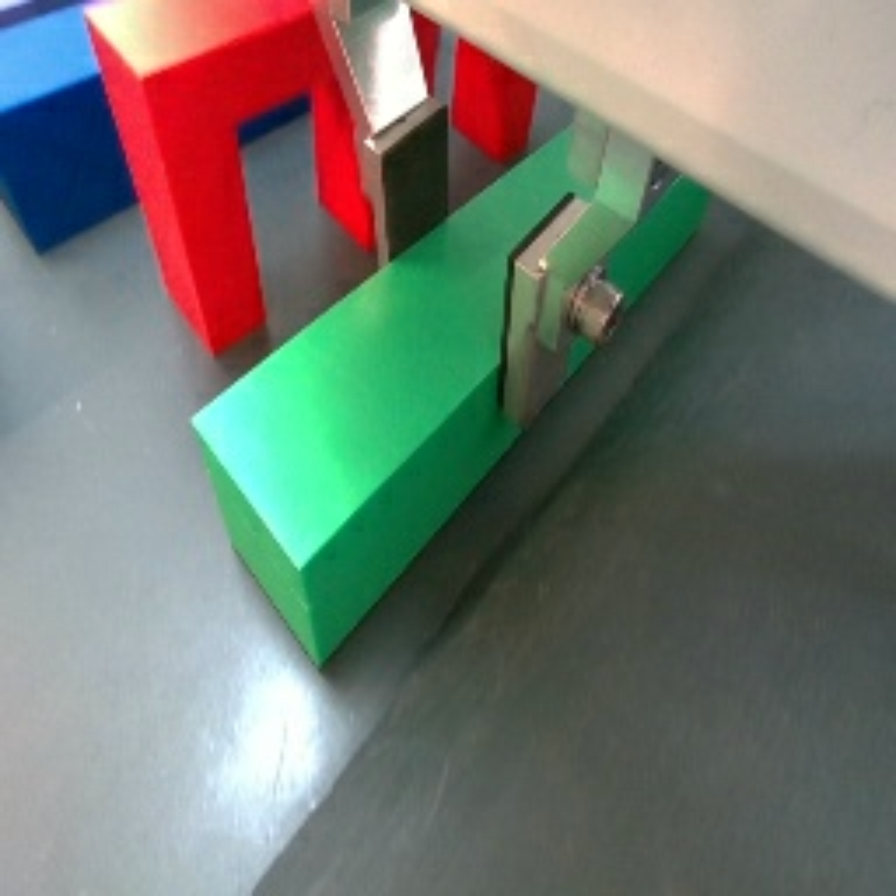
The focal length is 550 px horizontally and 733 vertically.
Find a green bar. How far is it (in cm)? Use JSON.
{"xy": [344, 453], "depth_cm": 11.5}
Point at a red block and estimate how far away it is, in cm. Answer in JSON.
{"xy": [491, 106], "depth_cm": 22.3}
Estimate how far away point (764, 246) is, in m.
0.196
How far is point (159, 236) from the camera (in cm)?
16.0
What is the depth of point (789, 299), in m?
0.158
